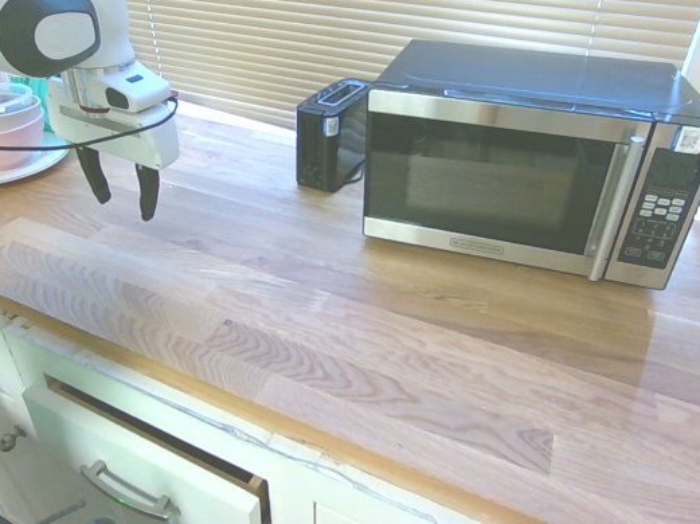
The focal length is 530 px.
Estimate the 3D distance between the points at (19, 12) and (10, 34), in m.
0.022
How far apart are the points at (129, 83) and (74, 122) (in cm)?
12.6
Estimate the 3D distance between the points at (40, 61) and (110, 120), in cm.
14.4
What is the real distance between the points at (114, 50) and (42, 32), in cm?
10.6
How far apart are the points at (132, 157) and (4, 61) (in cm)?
18.5
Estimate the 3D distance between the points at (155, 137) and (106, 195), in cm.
19.2
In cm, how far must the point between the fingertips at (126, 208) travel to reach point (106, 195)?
4.2
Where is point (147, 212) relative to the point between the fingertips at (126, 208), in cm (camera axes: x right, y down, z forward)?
4.0, 0.5, -3.2
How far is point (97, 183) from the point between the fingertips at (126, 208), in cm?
5.3
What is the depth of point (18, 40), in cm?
50.1
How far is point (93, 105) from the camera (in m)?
0.627
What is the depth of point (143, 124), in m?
0.622
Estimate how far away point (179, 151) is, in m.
0.669
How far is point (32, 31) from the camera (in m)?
0.503
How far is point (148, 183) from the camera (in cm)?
69.5
